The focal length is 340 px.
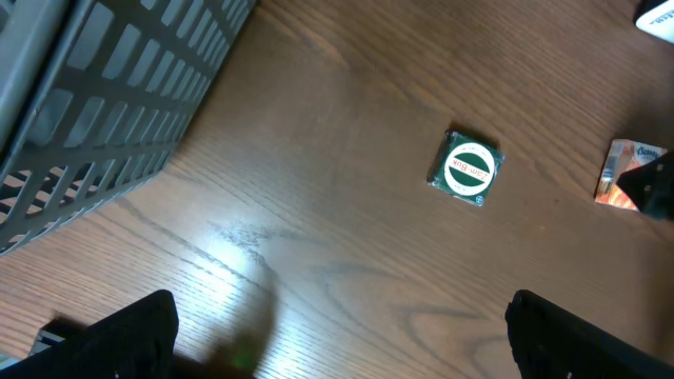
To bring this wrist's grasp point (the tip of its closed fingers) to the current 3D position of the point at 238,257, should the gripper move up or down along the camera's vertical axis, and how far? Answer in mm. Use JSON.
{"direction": "down", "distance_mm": 41}

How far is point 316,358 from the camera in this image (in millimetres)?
403

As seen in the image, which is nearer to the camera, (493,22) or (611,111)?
(493,22)

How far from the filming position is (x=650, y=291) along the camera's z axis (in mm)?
433

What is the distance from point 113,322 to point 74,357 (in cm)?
1.2

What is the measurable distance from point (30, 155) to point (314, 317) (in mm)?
323

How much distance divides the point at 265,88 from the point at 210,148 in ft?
0.286

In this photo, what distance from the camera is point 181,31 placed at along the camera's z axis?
202 millimetres

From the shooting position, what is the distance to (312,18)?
357 millimetres

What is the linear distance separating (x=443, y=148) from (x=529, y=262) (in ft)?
0.583

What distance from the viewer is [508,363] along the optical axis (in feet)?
1.401

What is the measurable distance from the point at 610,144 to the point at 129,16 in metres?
0.489

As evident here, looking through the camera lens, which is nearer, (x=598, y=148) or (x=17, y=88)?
(x=17, y=88)

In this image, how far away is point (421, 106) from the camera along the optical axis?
37.8 centimetres

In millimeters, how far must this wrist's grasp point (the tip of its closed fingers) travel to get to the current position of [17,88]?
120

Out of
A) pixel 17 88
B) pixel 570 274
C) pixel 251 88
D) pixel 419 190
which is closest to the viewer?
pixel 17 88

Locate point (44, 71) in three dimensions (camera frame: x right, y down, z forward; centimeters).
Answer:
(-9.9, -4.0, 11.4)

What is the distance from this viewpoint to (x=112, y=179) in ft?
0.748

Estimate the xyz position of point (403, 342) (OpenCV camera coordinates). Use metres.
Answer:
(0.078, 0.184, 0.411)

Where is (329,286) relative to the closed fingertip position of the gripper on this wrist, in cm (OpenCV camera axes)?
(-1.1, 7.7, 29.8)

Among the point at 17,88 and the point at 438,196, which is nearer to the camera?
the point at 17,88

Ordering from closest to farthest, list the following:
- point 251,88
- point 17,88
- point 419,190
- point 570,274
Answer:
point 17,88 < point 251,88 < point 419,190 < point 570,274

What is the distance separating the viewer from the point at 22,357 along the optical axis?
37.1 centimetres

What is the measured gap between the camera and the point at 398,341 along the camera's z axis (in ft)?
1.345

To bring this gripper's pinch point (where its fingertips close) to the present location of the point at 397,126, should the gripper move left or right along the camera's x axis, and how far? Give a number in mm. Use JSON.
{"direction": "right", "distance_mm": 65}

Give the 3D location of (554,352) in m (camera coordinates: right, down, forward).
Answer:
(0.048, 0.036, 0.076)

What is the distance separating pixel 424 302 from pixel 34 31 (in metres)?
0.405
